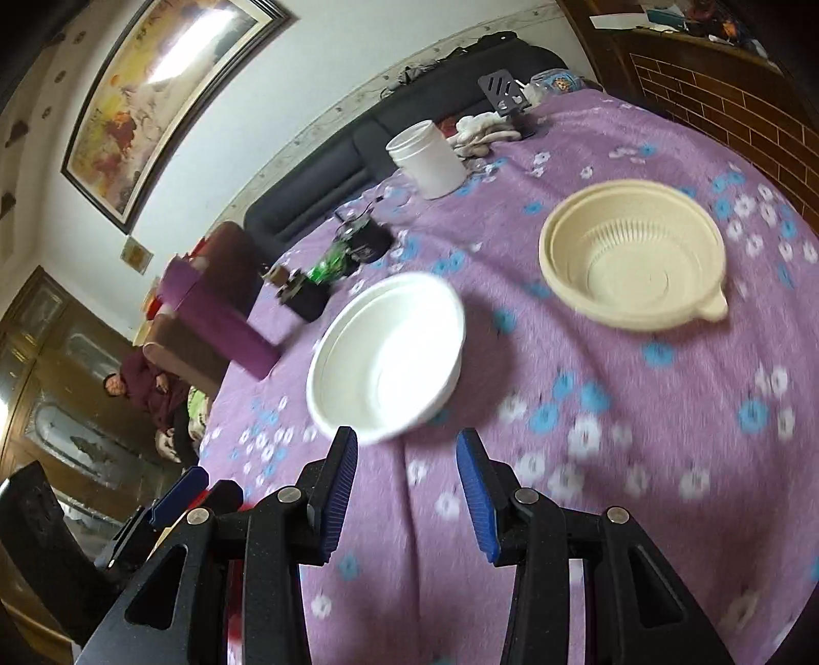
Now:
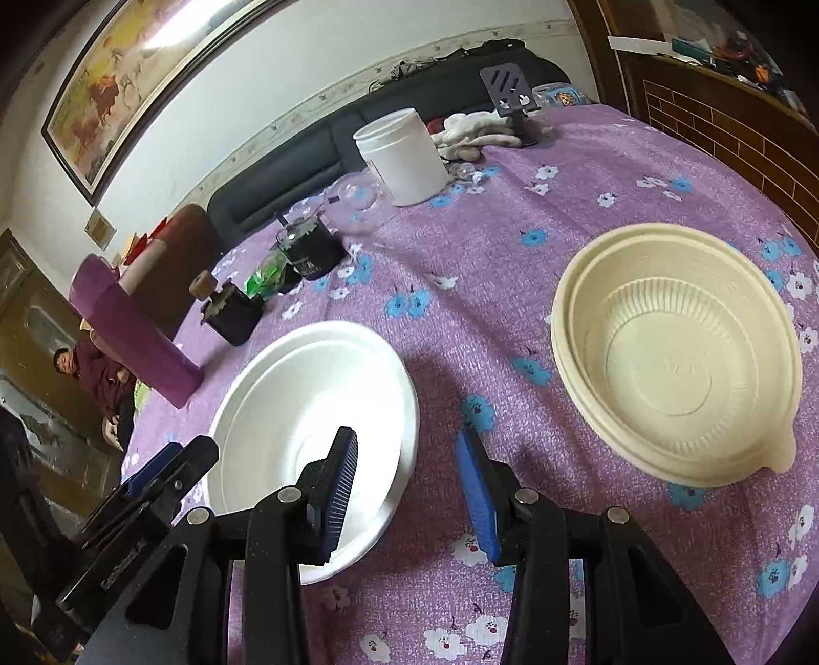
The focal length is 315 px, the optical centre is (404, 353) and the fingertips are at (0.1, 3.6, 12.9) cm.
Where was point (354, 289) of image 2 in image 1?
[406, 263]
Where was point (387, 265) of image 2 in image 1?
[430, 241]
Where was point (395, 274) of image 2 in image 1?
[437, 247]
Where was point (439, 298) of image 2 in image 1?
[471, 256]
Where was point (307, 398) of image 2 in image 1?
[383, 335]
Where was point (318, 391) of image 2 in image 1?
[392, 327]
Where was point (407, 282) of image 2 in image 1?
[446, 250]
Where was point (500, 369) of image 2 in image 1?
[515, 290]
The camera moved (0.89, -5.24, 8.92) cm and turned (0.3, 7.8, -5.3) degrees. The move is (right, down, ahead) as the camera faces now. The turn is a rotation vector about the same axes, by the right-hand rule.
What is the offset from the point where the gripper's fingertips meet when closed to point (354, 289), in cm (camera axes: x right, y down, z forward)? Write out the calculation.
Same point in image 1: (406, 263)
Lens distortion: too large to triangulate
Estimated depth: about 29.4 cm
Right of the camera: about -4.8 cm
Down from the camera: about -6.1 cm
From the fingertips = (right, down, depth) - fingertips = (-4.8, -6.1, 29.4) - (0.1, 3.6, 12.9) = (-4.9, -9.7, 16.5) cm
Would the fingertips close on that exact spot? no
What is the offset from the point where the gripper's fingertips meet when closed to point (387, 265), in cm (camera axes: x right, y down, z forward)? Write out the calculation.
Same point in image 1: (430, 241)
Lens distortion: too large to triangulate
Estimated depth: about 26.1 cm
Right of the camera: about -1.4 cm
Down from the camera: about -7.5 cm
From the fingertips = (right, down, depth) - fingertips = (-1.4, -7.5, 26.1) - (0.1, 3.6, 12.9) = (-1.5, -11.1, 13.2) cm
Would the fingertips close on that exact spot? no
